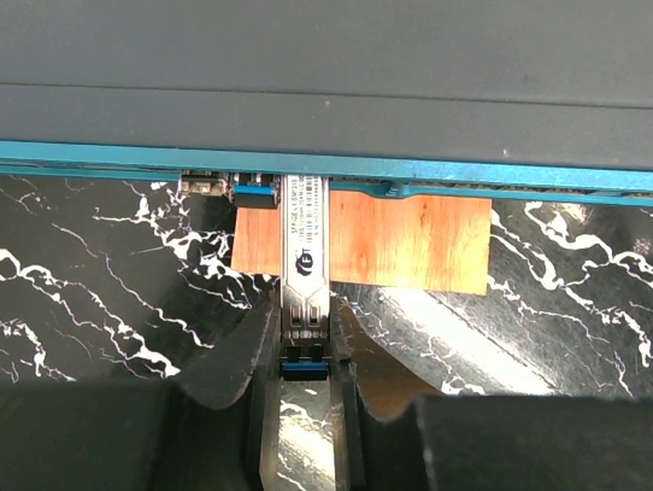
- lens-to-large flat dark-grey box seen at (288, 24) distance: 122 millimeters
- closer to viewer the copper-brown square plate seen at (409, 241) vs the slim silver metal plug seen at (305, 253): The slim silver metal plug
- pixel (318, 403) vs the small square switch port seen at (303, 174) closest: The small square switch port seen at (303, 174)
- measured depth of pixel (588, 261): 421 millimeters
- closest to lens, pixel (460, 3) or pixel (403, 224): Pixel (460, 3)
- pixel (395, 3) depth estimate: 122 millimeters
- measured depth of pixel (75, 200): 427 millimeters
- pixel (460, 3)–the slim silver metal plug seen at (305, 253) distance: 77 millimeters
